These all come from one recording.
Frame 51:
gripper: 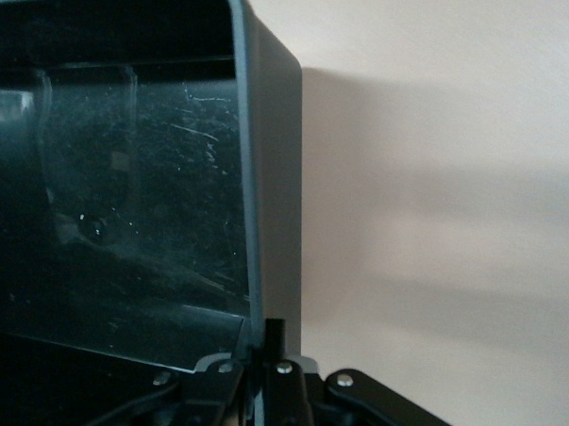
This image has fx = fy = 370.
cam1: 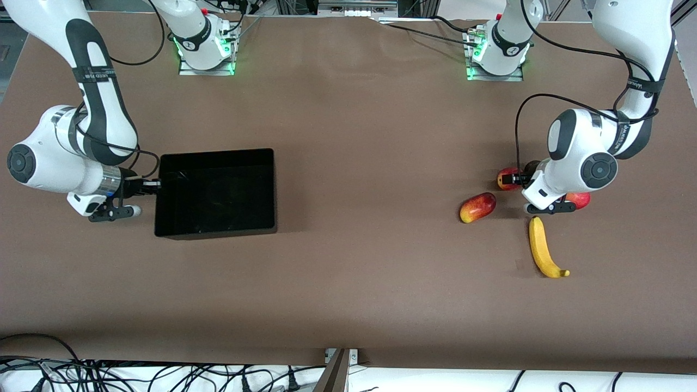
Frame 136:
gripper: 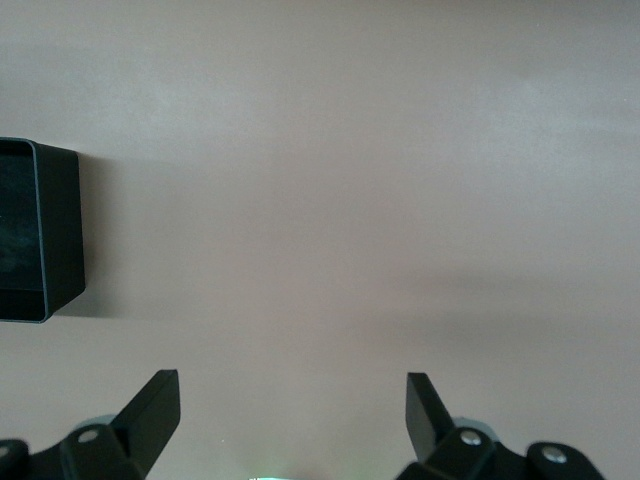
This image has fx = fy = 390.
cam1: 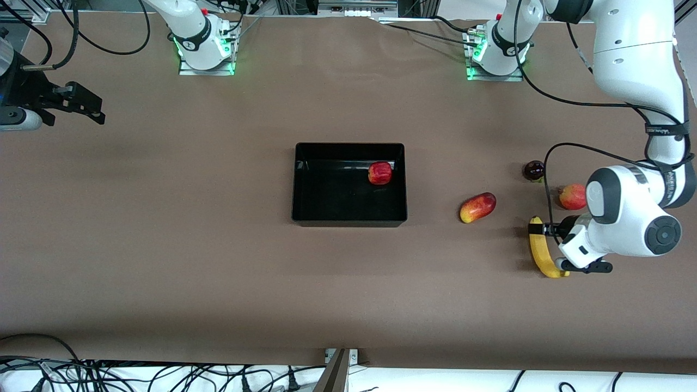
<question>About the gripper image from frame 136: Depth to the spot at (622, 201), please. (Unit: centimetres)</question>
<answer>~58.8 cm.</answer>
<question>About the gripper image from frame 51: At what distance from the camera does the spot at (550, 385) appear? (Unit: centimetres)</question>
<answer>~24.5 cm.</answer>
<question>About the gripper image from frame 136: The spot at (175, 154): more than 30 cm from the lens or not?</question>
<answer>Yes.</answer>
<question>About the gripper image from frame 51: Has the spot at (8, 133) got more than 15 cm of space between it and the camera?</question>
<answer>Yes.</answer>
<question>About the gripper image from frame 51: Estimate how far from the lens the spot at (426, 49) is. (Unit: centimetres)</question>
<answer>~20.6 cm.</answer>
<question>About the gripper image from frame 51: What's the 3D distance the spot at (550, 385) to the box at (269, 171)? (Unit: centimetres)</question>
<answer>~25.3 cm.</answer>
